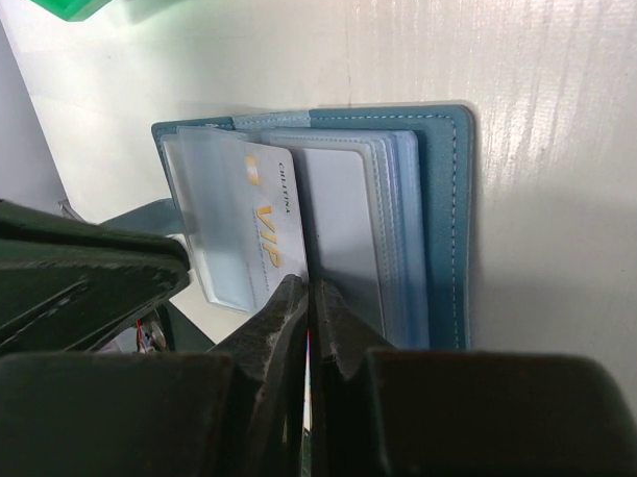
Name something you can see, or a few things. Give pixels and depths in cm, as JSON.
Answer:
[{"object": "VIP card", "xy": [268, 225], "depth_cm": 15.9}, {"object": "card holder", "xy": [444, 225], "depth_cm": 11.6}]

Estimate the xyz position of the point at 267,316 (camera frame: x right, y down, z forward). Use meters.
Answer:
(-0.012, 0.018, 0.098)

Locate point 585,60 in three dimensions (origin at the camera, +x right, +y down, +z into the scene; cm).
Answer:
(5.2, -3.5, 7.9)

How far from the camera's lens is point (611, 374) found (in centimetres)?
9.9

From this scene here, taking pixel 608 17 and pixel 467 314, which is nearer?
pixel 608 17

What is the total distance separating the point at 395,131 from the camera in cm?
11.3

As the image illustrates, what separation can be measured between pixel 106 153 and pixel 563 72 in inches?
14.18

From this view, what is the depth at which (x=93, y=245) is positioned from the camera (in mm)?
162

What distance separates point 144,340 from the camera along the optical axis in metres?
0.484

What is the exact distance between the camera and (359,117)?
0.411 ft

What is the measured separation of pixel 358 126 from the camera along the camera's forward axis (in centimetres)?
12.7

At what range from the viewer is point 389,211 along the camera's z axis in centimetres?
11.8

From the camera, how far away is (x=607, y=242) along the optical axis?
0.088 m

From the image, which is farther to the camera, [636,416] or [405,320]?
[405,320]

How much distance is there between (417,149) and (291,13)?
65 millimetres

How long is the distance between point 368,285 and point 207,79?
0.121 m

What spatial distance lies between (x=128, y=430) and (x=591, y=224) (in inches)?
3.81

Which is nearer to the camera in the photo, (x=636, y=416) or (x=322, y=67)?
(x=636, y=416)
